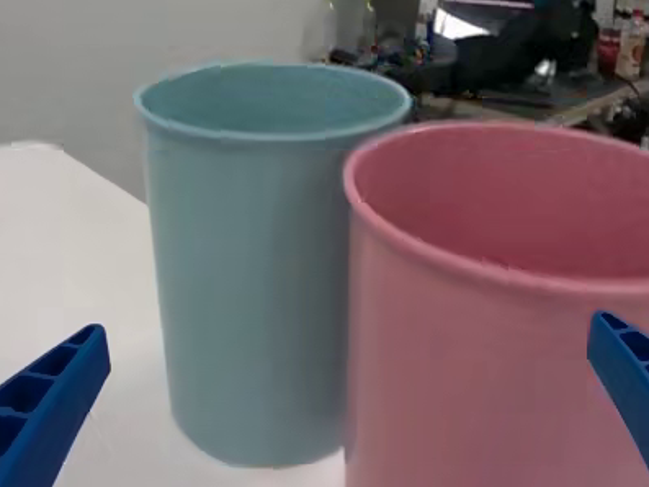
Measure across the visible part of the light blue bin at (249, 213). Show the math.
True size ~ 26.5 cm
Opposite edges: (272, 64), (272, 464)
Apparent size = 464 - 64 = 400 px
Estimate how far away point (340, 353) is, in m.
0.381
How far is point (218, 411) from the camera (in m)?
0.388
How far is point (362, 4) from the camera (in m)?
1.992
